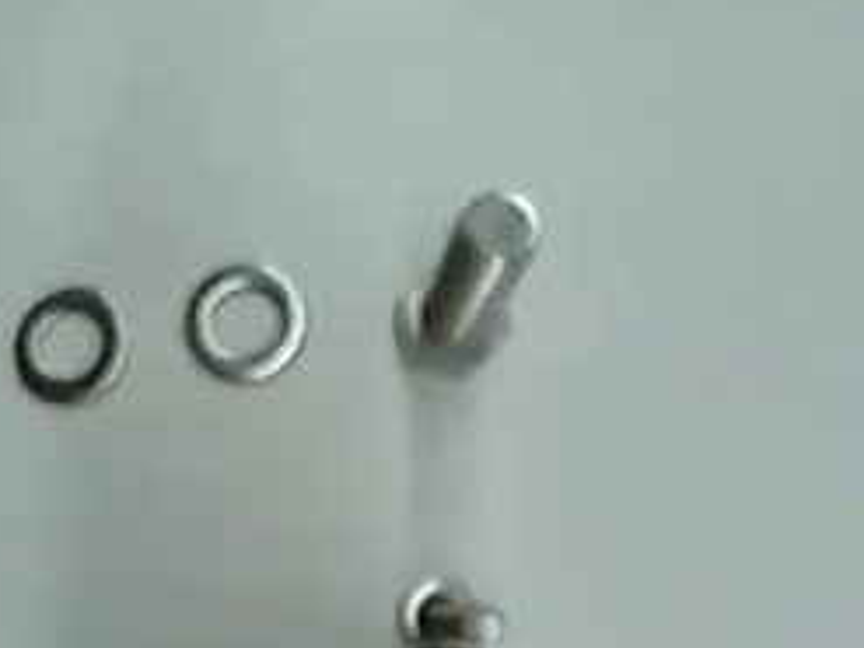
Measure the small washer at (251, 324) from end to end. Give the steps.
Real span ≈ 3.4 cm
Edges: (190, 324), (306, 324)
Apparent span = 306 − 190 = 116 px
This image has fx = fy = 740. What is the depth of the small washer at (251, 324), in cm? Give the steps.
Depth = focal length × real span ÷ apparent span = 740 × 3.4 ÷ 116 = 21.7 cm
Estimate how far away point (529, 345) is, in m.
0.22
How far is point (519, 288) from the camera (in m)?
0.23
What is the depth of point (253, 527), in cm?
19.6
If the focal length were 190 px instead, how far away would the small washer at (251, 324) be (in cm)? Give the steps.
Depth = focal length × real span ÷ apparent span = 190 × 3.4 ÷ 116 = 5.6 cm
